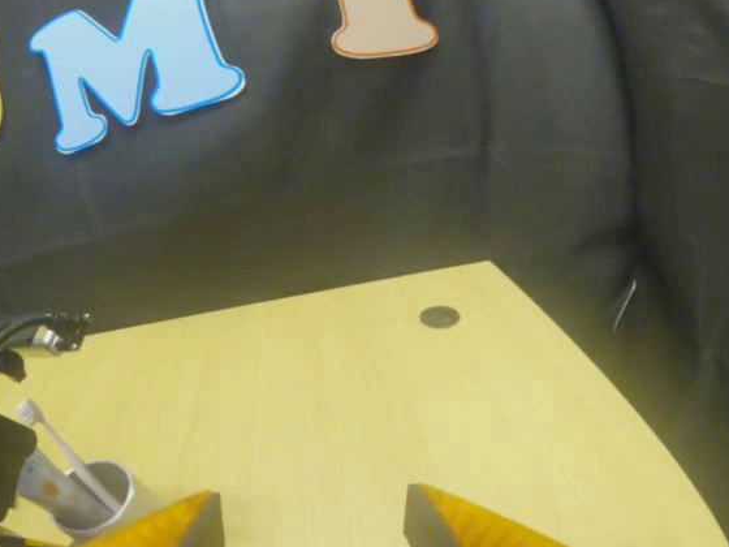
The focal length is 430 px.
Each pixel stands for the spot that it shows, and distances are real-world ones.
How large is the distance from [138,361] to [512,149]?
2.183 ft

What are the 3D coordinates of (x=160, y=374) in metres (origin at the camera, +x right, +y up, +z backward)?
(-0.284, -0.157, -0.520)

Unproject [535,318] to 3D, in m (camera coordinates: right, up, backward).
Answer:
(0.234, -0.063, -0.532)

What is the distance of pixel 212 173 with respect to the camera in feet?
1.91

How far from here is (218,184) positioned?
59.0cm

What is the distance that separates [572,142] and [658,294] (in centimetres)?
30.8

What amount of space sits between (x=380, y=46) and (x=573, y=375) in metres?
0.53

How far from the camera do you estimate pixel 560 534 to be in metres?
0.25

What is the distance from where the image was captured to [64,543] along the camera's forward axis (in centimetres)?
25.2

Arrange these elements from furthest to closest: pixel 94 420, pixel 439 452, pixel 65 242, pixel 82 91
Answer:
pixel 65 242
pixel 82 91
pixel 94 420
pixel 439 452

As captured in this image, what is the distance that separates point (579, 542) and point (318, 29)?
0.70 metres

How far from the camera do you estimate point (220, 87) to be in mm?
518

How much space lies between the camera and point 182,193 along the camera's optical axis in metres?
0.59

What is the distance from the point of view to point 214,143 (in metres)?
0.56

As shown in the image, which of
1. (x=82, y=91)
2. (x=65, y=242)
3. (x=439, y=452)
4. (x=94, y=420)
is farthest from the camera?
(x=65, y=242)

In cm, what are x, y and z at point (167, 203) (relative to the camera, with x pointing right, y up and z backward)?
(-30.6, 13.3, -60.2)

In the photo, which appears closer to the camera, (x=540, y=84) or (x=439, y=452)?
(x=439, y=452)

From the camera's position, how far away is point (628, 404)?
0.36m

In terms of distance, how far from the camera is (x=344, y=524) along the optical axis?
29.4 cm

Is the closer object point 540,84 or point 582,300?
point 540,84

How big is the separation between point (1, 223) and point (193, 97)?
1.595 feet

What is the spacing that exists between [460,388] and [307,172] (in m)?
0.39
